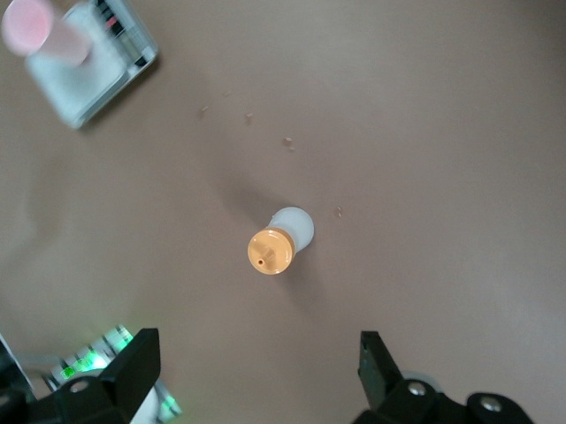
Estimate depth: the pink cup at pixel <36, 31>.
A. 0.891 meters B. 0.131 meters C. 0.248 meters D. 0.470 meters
D
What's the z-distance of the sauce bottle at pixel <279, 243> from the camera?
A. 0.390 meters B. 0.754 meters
A
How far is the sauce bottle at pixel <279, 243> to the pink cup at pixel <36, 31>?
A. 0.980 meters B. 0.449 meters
B
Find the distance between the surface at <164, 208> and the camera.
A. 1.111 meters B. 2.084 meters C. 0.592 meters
C
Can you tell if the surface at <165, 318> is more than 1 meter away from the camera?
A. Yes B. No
B
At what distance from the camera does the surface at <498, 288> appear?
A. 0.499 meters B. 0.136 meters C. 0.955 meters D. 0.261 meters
A
